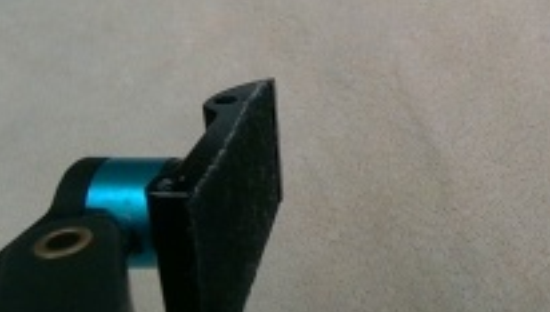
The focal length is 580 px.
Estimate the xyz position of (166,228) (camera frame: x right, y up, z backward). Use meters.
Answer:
(-0.012, -0.008, -0.073)

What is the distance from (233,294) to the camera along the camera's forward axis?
3.32 inches

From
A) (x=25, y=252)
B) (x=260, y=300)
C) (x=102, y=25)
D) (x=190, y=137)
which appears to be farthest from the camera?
(x=102, y=25)

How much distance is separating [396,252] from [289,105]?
0.062 m

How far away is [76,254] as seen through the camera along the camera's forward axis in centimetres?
6.9

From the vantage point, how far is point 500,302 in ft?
0.495

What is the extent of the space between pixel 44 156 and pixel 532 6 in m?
0.176

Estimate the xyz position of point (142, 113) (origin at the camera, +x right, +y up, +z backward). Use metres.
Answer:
(-0.043, 0.015, -0.206)

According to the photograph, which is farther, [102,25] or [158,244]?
[102,25]

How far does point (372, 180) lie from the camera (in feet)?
0.579

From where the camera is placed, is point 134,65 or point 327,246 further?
point 134,65

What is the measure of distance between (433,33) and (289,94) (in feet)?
0.185

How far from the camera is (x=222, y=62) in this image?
21.1 centimetres

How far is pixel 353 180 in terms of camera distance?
0.178 meters

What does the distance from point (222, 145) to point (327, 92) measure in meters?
0.116

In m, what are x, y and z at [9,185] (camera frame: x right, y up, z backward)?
(-0.081, -0.008, -0.201)

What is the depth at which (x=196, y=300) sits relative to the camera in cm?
7.4

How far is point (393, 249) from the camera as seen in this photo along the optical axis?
0.164 meters

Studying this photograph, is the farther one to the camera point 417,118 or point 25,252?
point 417,118

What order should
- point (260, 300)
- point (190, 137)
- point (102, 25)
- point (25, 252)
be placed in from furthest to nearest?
point (102, 25), point (190, 137), point (260, 300), point (25, 252)

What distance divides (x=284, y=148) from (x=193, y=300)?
116mm

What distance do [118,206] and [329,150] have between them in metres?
0.111

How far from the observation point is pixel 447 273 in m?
0.158
